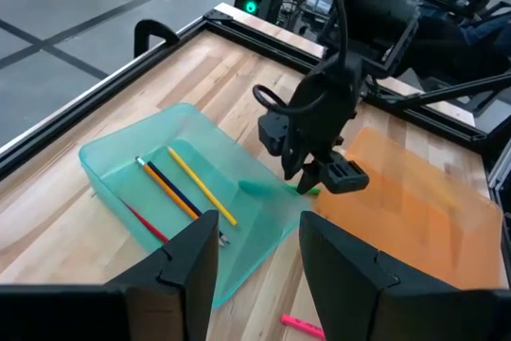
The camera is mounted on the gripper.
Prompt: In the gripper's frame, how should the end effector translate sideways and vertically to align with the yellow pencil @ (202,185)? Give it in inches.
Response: left by 2.5, then down by 4.7

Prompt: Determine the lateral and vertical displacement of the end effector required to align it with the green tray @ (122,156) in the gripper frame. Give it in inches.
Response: left by 7.0, then down by 2.9

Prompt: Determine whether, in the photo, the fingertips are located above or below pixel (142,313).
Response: above

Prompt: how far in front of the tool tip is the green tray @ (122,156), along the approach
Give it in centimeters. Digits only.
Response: 33.0

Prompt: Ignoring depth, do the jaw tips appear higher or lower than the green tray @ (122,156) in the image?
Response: lower

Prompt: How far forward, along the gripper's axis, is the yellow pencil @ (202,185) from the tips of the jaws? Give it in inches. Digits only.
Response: 13.1

